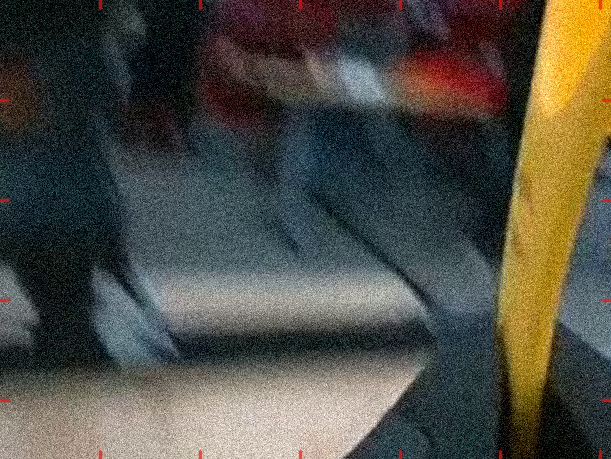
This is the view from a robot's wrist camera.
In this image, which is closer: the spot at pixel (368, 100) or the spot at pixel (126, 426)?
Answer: The spot at pixel (126, 426)
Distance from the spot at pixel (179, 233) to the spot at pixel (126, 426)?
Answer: 2.82 m
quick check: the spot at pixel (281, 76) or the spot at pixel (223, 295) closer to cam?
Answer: The spot at pixel (223, 295)
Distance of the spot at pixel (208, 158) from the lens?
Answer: 3.98 m
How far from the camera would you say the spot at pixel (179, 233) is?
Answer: 3.38 m
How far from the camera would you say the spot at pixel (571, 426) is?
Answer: 0.07 m
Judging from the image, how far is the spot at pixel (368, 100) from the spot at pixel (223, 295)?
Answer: 2.96 m
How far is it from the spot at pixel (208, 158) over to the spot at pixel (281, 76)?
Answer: 0.58 m
